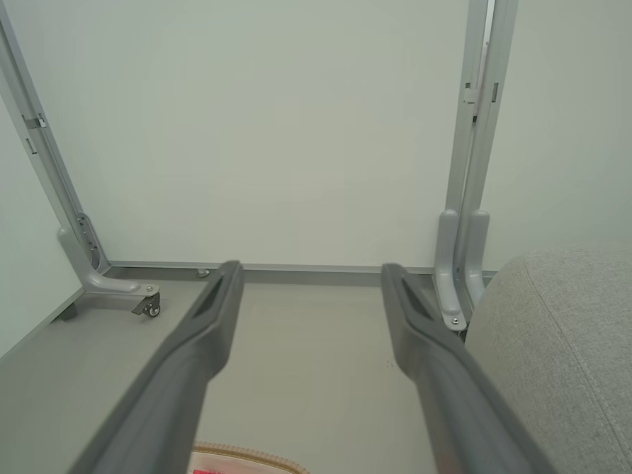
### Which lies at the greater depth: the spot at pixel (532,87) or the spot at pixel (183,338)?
The spot at pixel (532,87)

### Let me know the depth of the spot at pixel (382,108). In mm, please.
718 mm

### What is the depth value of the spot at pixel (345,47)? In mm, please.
673 mm

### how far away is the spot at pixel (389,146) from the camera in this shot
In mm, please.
751 mm

